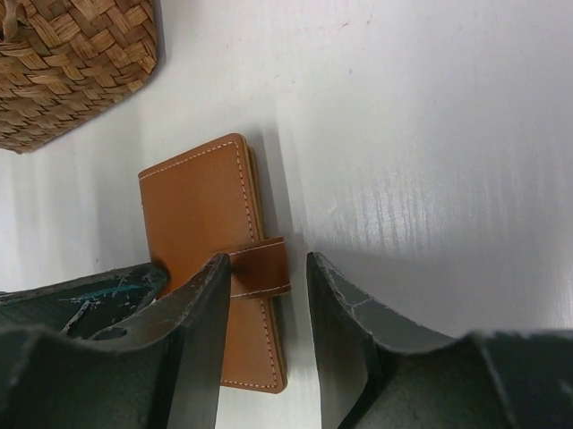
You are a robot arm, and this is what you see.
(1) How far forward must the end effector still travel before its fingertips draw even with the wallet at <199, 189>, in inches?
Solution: The wallet at <199, 189> lies ahead of the gripper tips, along the gripper axis, by 1.5 in.
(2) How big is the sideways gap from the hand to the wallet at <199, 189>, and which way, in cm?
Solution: Taken left-right from the claw, the wallet at <199, 189> is located 3.1 cm to the left.
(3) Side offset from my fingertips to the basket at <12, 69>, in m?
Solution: The side offset from the fingertips to the basket at <12, 69> works out to 0.114 m to the left.
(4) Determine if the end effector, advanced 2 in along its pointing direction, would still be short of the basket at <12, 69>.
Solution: Yes
